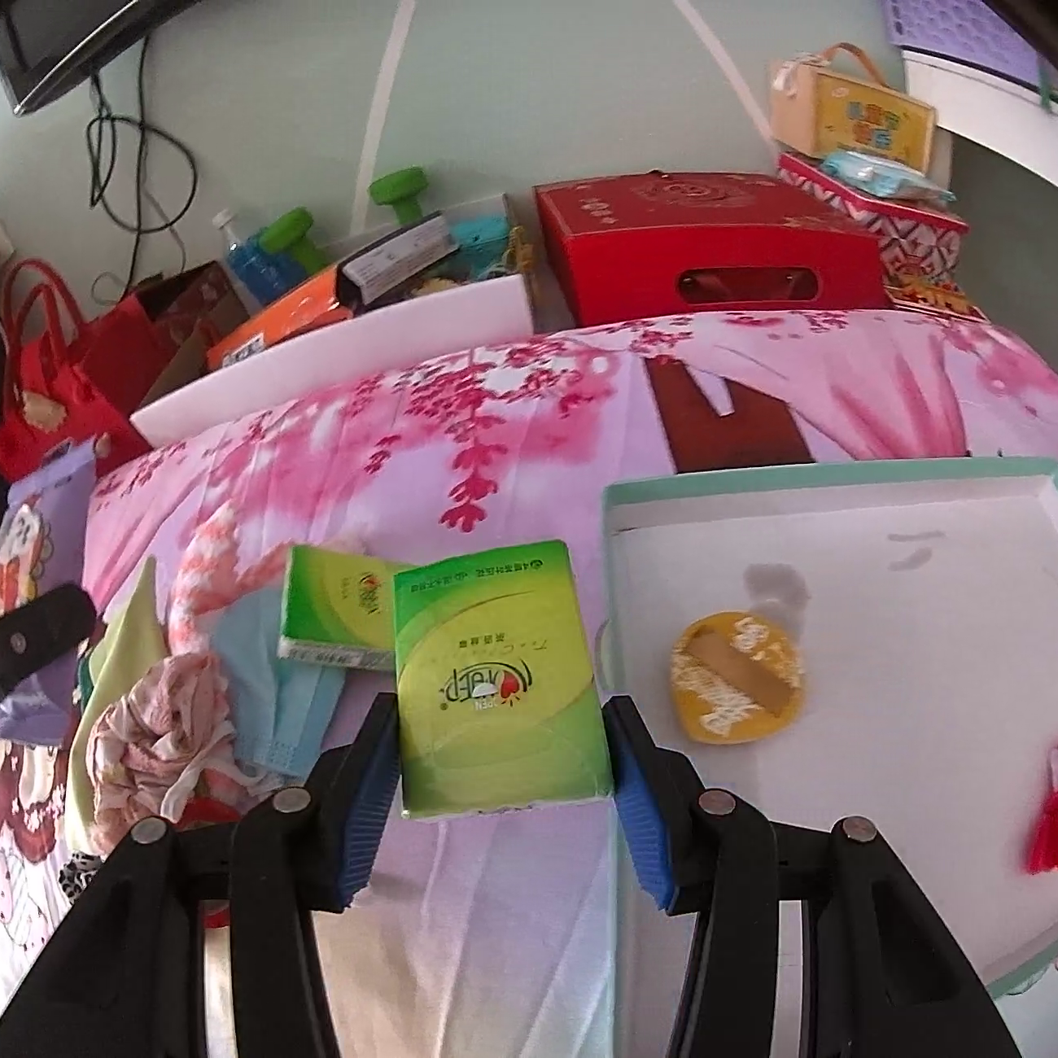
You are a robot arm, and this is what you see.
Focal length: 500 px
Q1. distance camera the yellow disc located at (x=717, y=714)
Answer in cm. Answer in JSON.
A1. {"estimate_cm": 15.5}

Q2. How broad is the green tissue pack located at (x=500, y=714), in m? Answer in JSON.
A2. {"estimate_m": 0.044}

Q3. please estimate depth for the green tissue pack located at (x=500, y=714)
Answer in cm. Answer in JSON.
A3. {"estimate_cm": 10.5}

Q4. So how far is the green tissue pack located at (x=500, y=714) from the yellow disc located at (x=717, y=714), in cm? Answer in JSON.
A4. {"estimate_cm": 9.1}

